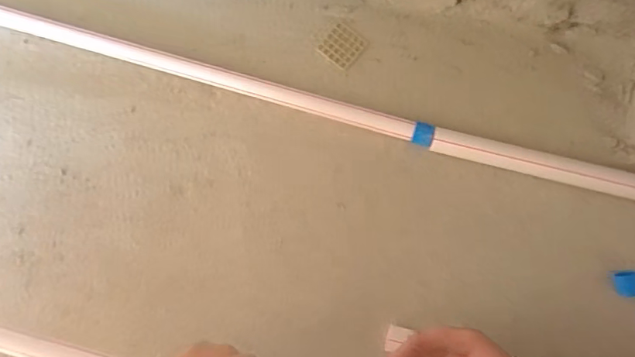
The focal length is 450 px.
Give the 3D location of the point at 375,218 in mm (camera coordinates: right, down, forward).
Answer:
(61, 42, 465)

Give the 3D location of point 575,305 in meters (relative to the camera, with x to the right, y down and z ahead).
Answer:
(0.260, 0.128, 0.442)

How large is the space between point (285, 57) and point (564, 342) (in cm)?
41.0

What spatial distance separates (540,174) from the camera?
0.449 m

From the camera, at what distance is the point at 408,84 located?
0.478 metres

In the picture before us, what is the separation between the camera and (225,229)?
483mm

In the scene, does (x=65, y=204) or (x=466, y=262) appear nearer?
(x=466, y=262)

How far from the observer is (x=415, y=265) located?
17.97 inches

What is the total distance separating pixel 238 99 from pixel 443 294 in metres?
0.296

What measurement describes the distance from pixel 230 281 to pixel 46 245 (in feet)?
0.660

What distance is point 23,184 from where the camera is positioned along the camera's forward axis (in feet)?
1.668

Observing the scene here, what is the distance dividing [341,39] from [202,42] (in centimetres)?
15.5

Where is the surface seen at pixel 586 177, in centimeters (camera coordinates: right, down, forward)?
(27.4, -0.1, 44.7)

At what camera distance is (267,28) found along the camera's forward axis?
0.501 m

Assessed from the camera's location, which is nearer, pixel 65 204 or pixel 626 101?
pixel 626 101

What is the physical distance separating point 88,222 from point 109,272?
2.30 inches

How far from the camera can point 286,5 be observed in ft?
1.638

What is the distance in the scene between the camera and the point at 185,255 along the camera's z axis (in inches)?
19.12

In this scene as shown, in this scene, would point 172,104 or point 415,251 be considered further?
point 172,104

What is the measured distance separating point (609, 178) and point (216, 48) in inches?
17.14

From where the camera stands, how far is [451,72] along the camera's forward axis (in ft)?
1.557
